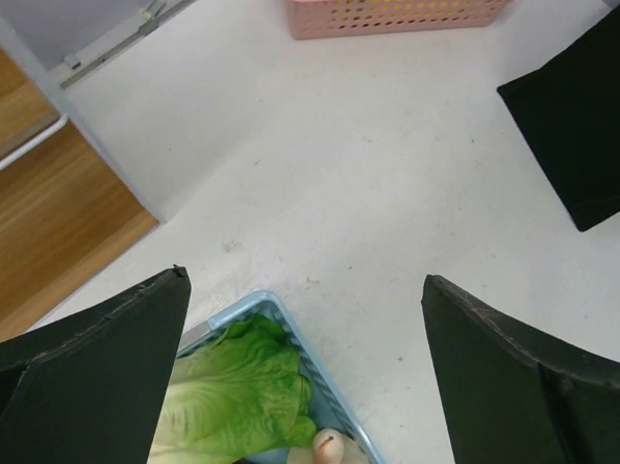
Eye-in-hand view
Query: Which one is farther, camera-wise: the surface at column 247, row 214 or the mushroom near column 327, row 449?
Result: The surface at column 247, row 214
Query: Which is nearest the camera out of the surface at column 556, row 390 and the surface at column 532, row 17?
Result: The surface at column 556, row 390
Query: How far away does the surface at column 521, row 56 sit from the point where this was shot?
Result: Roughly 59.3 cm
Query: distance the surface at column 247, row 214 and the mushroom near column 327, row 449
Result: Roughly 25.5 cm
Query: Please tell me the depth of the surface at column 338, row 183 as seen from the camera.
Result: Roughly 52.8 cm
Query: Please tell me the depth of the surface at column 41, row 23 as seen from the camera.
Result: Roughly 47.1 cm
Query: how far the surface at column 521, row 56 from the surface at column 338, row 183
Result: Roughly 31.4 cm
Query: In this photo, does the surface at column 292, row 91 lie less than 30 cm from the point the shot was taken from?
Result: No
